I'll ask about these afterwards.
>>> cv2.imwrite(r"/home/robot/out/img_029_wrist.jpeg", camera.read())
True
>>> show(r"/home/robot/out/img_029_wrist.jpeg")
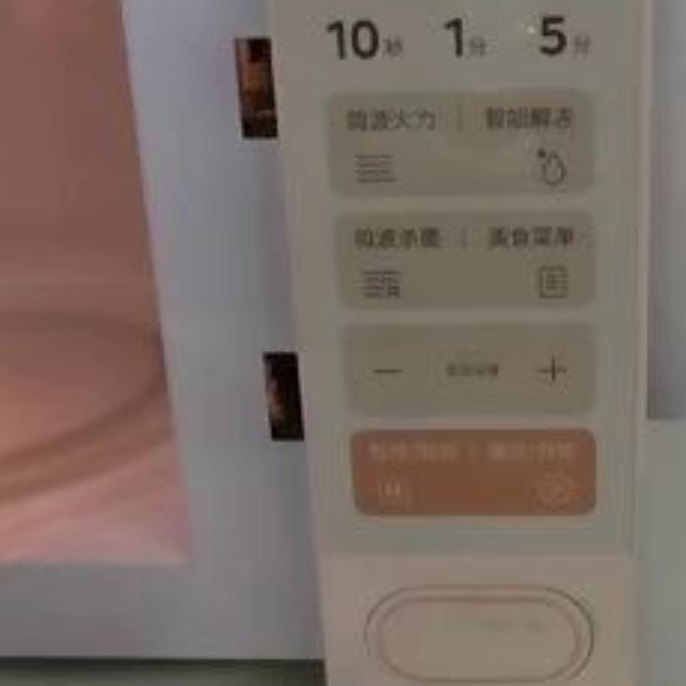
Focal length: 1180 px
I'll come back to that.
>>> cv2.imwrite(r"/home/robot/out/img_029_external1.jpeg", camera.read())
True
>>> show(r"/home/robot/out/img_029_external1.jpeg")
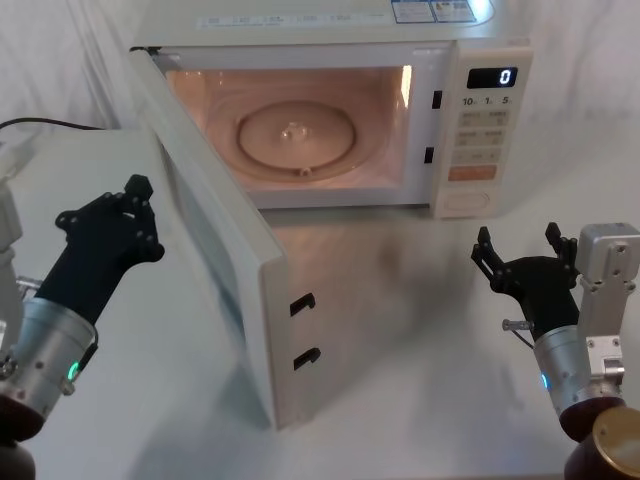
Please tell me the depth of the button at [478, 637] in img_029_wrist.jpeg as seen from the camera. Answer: Approximately 29.6 centimetres
